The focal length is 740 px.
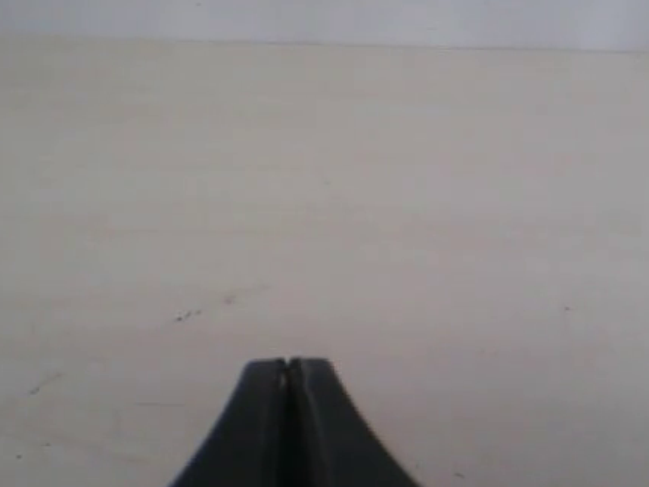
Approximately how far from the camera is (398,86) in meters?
0.593

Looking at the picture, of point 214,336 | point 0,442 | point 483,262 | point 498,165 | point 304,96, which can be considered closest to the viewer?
point 0,442

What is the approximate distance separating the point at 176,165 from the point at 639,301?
282 millimetres

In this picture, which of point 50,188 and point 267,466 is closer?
point 267,466

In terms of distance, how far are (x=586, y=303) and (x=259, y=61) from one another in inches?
13.24

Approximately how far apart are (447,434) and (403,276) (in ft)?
0.340

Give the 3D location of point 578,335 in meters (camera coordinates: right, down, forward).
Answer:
(0.126, 0.045, 0.384)

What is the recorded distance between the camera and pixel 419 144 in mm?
522

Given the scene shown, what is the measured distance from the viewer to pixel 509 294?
40.3 centimetres

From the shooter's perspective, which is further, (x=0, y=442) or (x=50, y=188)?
(x=50, y=188)

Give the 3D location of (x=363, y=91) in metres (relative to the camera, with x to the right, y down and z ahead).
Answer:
(0.031, -0.119, 0.581)

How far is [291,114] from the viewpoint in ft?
1.780

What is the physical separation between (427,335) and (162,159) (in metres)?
0.213

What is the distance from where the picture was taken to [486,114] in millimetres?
567

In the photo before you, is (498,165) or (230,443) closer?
(230,443)

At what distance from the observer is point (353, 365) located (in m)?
0.354

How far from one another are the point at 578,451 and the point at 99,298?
0.233 metres

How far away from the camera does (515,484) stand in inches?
12.23

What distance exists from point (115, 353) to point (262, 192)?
0.152 meters

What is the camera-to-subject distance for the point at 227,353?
1.156 ft

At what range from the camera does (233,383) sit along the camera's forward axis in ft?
1.109

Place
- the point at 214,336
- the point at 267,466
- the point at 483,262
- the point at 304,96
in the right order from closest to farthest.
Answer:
the point at 267,466, the point at 214,336, the point at 483,262, the point at 304,96

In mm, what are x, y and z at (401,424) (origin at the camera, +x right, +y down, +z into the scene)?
(33, 78, 329)
